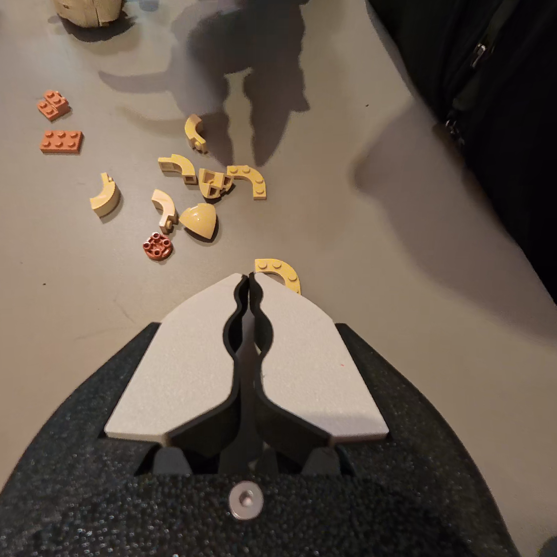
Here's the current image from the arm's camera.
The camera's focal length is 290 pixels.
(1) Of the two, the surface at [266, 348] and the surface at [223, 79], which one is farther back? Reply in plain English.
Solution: Farther: the surface at [223, 79]
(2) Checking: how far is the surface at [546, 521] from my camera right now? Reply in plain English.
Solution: About 13.3 cm.
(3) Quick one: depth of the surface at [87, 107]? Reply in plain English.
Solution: The camera is 20.5 cm from the surface at [87, 107].
